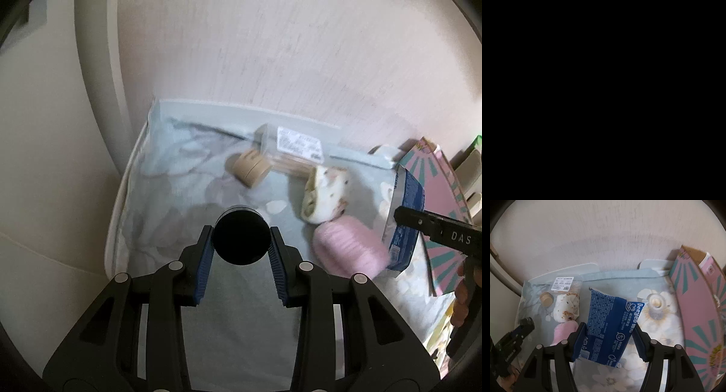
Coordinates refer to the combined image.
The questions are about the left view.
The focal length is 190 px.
gripper aperture needed for the black cylinder at pixel (240, 238)? Use cm.
roughly 3.7 cm
Estimate the true distance between the cloth-covered tabletop at pixel (168, 192) and the black cylinder at pixel (240, 238). Use cm.
roughly 12.3 cm
Which has more distance from the camera: the cloth-covered tabletop at pixel (168, 192) or the black cylinder at pixel (240, 238)?
the cloth-covered tabletop
